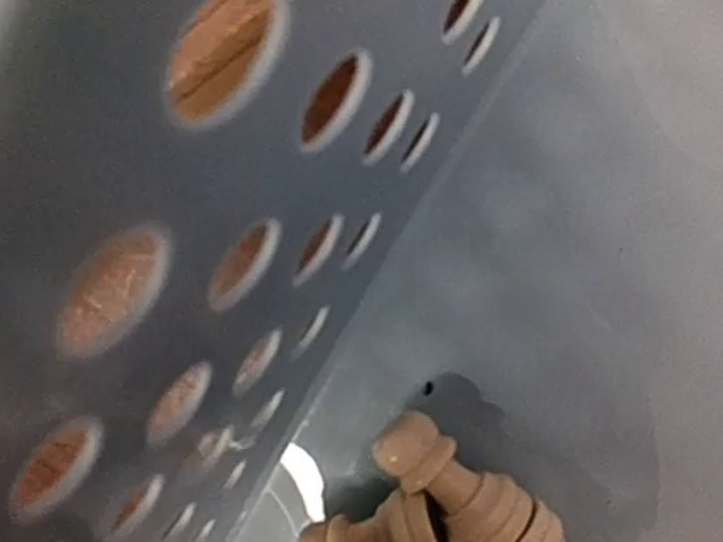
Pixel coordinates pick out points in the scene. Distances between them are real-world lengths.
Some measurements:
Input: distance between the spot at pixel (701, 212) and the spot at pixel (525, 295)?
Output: Straight line: 1.3 inches.
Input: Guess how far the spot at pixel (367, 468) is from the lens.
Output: I'd say 4.1 inches.
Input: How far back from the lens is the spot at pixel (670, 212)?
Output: Around 3.3 inches.
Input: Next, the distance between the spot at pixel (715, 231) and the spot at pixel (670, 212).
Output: They're about 0.3 inches apart.
